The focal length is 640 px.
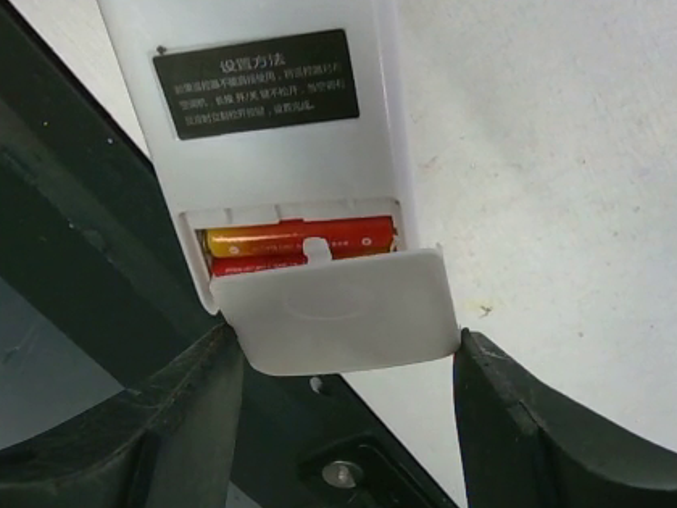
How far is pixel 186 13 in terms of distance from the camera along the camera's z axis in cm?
11.5

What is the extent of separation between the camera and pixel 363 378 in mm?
423

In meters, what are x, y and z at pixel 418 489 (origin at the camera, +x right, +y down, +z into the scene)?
(0.060, 0.176, 0.472)

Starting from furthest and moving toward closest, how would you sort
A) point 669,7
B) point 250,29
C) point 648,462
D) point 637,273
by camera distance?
point 637,273
point 669,7
point 250,29
point 648,462

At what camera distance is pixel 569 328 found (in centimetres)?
38.3

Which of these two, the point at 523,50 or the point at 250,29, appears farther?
the point at 523,50

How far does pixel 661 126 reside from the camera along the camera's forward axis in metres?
0.307

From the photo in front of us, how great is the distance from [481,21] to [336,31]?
0.200 m

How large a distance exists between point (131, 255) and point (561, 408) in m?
0.333

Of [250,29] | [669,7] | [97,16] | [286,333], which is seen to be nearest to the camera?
[250,29]

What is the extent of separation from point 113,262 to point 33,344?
10.2 centimetres

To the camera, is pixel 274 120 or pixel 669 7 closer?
pixel 274 120

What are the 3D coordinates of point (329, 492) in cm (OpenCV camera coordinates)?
(-0.6, 17.8, 47.1)

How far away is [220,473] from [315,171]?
0.203 feet

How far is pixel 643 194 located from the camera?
0.329 m

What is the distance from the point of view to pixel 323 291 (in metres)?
0.137

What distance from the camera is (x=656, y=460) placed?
2.69 inches

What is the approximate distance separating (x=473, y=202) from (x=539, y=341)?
0.109m

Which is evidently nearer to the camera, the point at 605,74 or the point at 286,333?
the point at 286,333

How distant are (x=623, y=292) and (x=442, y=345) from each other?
0.268 meters

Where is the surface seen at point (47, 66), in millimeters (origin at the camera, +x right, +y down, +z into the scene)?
(-147, -94, 324)

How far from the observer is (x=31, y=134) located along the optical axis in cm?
34.6

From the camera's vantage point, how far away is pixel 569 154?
0.320 meters
